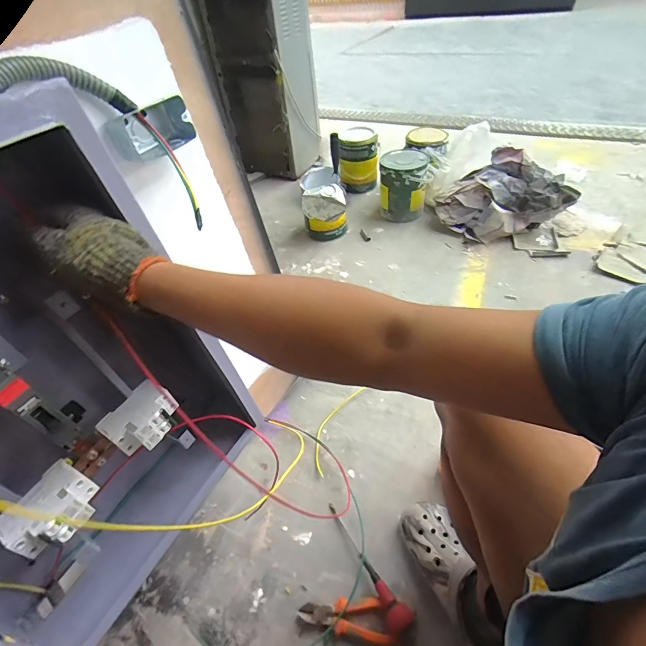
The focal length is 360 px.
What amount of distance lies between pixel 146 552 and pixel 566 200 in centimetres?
148.3

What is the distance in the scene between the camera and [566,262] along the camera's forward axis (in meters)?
1.144

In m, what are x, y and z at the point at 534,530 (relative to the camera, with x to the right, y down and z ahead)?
(0.202, 0.198, 0.348)

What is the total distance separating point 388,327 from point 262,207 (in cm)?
145.9

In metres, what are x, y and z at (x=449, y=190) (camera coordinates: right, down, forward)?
(0.448, -0.467, 1.290)

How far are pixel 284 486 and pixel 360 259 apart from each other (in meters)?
0.768

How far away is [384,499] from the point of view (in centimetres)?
71.3

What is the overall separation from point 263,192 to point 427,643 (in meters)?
1.646

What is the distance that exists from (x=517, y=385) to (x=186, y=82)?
0.570 metres

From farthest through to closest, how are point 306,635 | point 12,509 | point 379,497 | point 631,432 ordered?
point 379,497 > point 306,635 > point 12,509 > point 631,432

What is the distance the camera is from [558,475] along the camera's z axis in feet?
1.070

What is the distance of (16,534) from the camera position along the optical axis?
384 mm

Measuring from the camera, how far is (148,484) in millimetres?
595

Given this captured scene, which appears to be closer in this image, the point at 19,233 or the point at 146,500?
the point at 19,233

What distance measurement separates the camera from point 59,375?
0.458m

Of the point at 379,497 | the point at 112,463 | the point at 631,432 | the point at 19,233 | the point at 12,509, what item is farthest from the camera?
the point at 379,497

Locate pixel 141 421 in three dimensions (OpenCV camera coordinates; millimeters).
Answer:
(-228, 124, 458)

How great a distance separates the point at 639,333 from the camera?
18.6 centimetres

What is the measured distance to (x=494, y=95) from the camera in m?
2.332

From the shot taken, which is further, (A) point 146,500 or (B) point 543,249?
(B) point 543,249

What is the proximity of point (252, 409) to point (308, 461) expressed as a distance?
0.875 ft

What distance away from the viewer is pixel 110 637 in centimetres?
60.7

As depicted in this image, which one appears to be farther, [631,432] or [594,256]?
[594,256]
